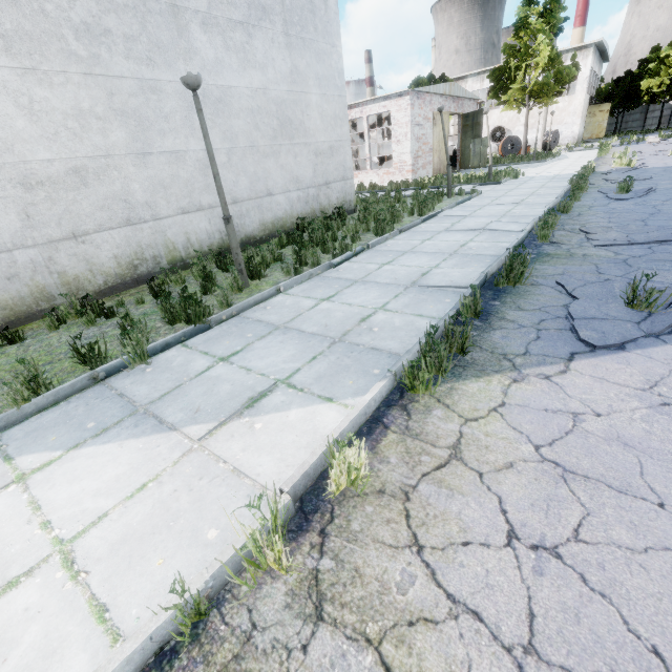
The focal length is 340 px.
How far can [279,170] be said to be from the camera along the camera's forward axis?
10.2m

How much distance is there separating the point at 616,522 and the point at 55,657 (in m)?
2.97

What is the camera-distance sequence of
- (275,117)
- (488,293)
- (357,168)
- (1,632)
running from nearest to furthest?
(1,632) → (488,293) → (275,117) → (357,168)

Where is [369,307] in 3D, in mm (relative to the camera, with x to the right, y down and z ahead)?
(487, -425, 4949)

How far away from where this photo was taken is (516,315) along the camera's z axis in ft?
13.6

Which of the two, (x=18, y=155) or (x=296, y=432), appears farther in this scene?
(x=18, y=155)

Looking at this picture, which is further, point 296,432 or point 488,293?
point 488,293

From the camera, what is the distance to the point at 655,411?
8.30 feet

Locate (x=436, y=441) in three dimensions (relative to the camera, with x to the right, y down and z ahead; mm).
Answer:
(755, 795, 2531)

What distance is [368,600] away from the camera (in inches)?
66.1

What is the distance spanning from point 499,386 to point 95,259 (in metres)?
7.74

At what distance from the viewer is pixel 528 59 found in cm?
2825

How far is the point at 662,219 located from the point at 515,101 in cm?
2931

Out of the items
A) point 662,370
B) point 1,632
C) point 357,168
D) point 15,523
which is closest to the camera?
point 1,632

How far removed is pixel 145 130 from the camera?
716cm

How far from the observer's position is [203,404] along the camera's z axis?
129 inches

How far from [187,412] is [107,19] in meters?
7.91

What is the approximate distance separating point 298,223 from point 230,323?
684 centimetres

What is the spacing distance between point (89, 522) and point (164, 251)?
6.96 metres

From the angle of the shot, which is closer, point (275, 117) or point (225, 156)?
point (225, 156)

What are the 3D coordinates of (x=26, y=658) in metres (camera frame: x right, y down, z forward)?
(-1.51, 1.57, 1.64)

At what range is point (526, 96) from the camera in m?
28.9

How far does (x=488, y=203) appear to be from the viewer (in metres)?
11.8
